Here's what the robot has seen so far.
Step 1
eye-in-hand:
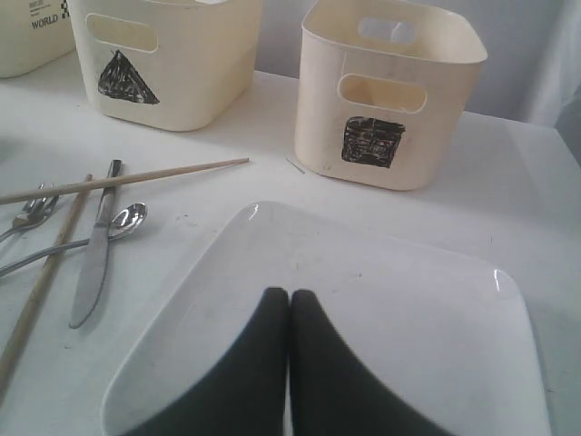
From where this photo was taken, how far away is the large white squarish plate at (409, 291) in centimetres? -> 35.6 cm
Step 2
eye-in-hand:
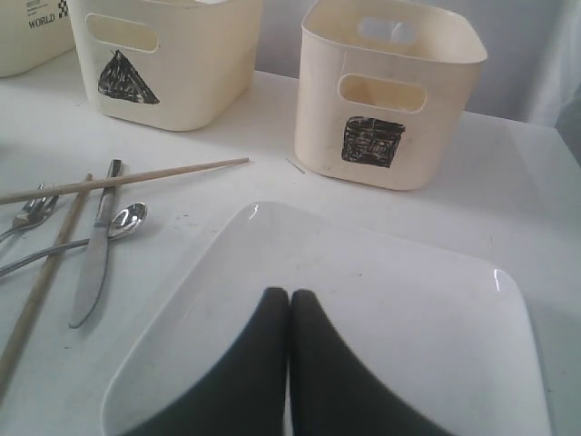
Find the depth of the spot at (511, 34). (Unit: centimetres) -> 68.5 cm
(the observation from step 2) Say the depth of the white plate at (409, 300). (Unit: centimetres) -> 35.0 cm
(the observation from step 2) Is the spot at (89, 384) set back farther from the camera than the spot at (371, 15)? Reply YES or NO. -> NO
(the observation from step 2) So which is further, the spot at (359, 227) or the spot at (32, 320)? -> The spot at (359, 227)
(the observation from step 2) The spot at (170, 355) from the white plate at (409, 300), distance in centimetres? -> 18.2 cm
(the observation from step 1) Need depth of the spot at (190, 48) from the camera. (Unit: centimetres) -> 46.7 cm
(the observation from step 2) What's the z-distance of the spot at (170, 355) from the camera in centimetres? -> 28.7 cm
